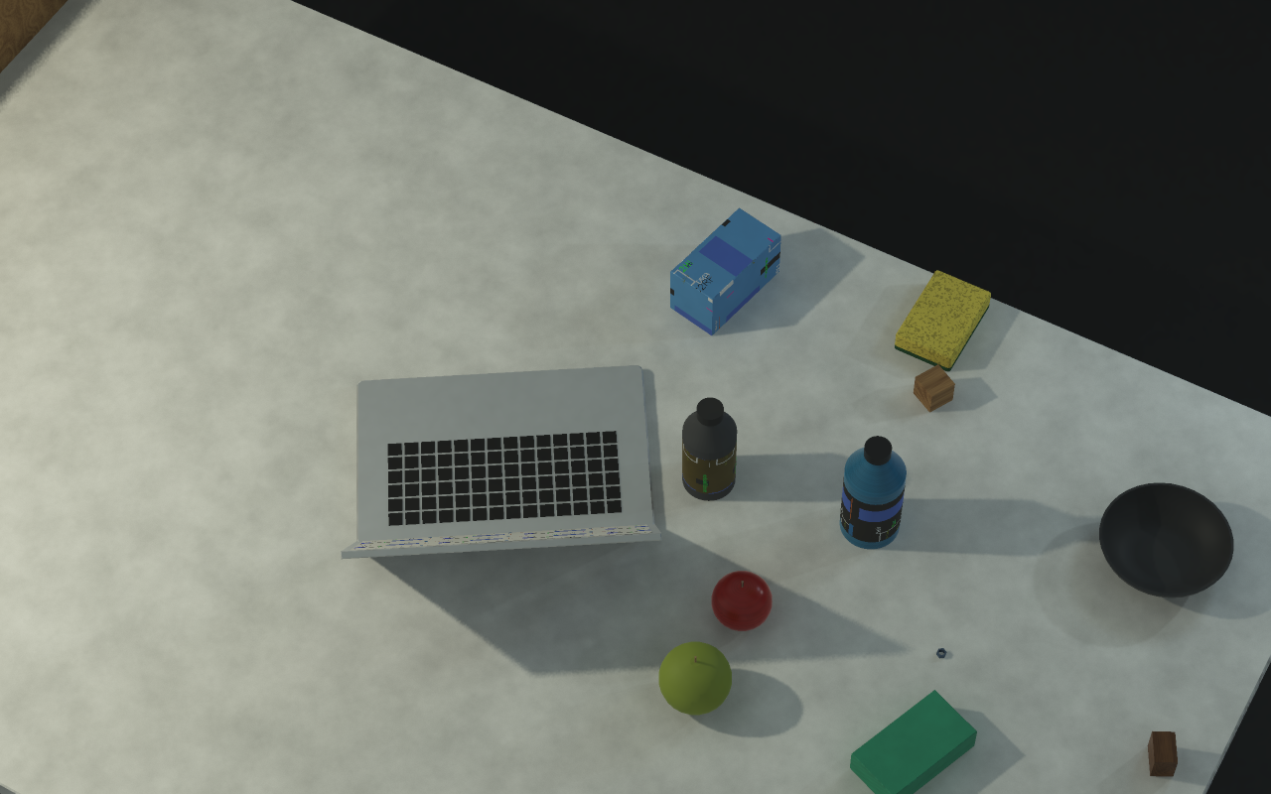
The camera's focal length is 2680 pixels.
Find the depth of the block at pixel column 1162, row 753.
A. 0.64 m
B. 1.05 m
C. 2.82 m
D. 1.72 m
Answer:
C
What is the Euclidean distance between the bottle at pixel column 873, row 494 and the block at pixel column 1162, row 753?
A. 0.19 m
B. 0.41 m
C. 0.28 m
D. 0.61 m
Answer:
B
Is the point at column 666, row 135 nearer to the camera than the bottle at pixel column 873, row 494, or the other way round?
A. the bottle at pixel column 873, row 494
B. the point at column 666, row 135
Answer:
A
Is the separation between the laptop at pixel column 502, row 462 and the camera under 2 m?
A. No
B. Yes
Answer:
A
Could you estimate how far the sponge at pixel column 942, row 321 is from the camera?
A. 3.15 m
B. 5.55 m
C. 1.79 m
D. 9.77 m
Answer:
A
